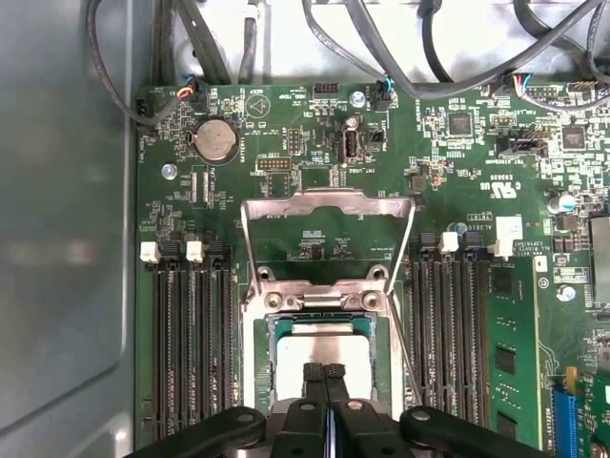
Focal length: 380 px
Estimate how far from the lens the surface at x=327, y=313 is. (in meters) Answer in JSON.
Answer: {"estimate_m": 0.179}
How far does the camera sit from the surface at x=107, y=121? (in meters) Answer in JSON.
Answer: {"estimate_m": 0.164}
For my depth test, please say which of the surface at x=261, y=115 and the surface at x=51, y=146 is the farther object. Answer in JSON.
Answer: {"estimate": "surface at x=261, y=115"}
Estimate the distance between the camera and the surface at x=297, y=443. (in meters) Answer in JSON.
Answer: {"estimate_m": 0.093}
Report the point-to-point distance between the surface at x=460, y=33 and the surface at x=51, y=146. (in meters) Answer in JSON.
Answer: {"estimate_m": 0.206}
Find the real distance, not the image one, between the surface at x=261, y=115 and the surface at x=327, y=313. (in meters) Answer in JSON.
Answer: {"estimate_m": 0.103}
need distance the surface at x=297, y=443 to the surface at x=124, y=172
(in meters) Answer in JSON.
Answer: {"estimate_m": 0.145}
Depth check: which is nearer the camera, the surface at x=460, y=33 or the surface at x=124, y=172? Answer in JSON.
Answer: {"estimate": "surface at x=124, y=172"}
